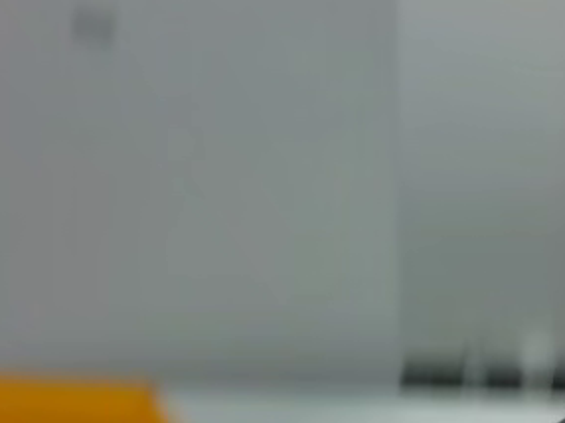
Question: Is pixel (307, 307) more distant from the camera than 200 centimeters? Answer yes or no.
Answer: no

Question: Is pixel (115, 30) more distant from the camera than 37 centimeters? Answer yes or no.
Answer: yes

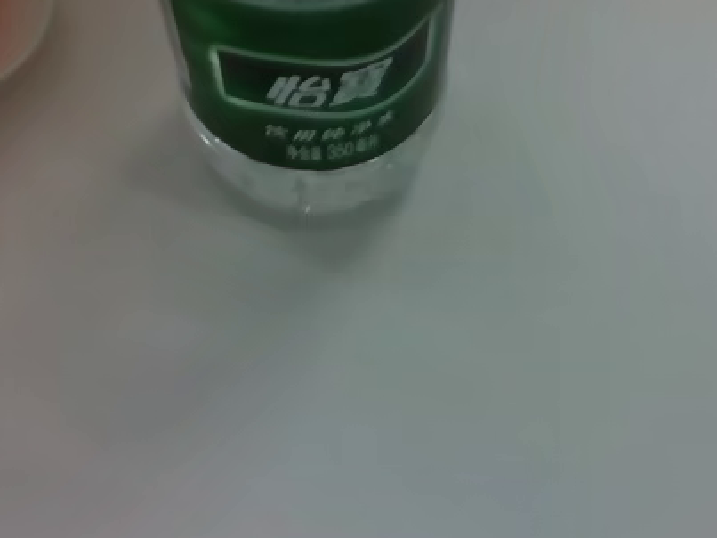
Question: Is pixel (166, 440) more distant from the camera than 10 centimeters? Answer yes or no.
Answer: yes

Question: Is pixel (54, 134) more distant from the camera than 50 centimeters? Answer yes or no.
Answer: no

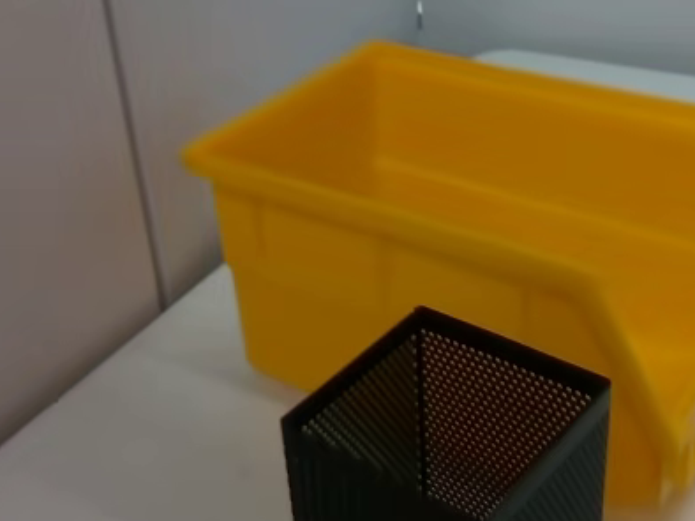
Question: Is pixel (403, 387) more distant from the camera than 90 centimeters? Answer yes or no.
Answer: no

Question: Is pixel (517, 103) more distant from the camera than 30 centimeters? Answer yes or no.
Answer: yes

